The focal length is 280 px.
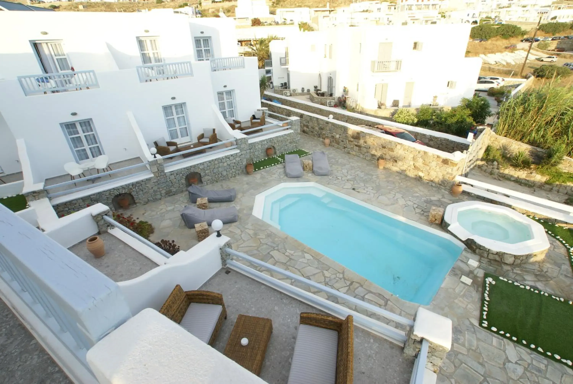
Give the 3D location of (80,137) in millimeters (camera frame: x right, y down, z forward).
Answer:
(-9926, -2609, 13273)

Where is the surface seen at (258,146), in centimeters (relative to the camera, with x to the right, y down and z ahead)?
(-170, -273, 1672)

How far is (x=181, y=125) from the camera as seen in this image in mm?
16297

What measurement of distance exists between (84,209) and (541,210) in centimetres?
1714

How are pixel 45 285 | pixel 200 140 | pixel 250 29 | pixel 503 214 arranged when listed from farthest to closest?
pixel 250 29 > pixel 200 140 > pixel 503 214 > pixel 45 285

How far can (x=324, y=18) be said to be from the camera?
47312 mm

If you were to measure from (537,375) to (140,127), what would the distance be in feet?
58.5

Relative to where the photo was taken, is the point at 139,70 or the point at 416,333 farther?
the point at 139,70

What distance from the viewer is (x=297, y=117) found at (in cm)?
1962

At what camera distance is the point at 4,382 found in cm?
323

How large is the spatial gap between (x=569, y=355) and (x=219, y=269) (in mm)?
9293

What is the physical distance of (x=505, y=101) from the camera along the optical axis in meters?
20.7

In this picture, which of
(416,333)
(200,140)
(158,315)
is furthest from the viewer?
(200,140)

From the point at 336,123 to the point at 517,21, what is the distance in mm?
95979

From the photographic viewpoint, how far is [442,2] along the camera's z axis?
214ft

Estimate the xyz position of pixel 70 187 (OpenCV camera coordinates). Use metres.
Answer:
(-9.69, -0.20, 12.37)

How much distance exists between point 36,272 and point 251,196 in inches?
453

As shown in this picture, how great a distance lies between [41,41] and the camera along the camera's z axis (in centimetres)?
1338

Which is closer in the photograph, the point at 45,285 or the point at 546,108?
the point at 45,285

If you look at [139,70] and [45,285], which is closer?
[45,285]

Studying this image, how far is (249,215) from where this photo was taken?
1236cm

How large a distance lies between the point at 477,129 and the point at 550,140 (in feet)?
12.8

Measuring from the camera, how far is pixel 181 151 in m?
14.9
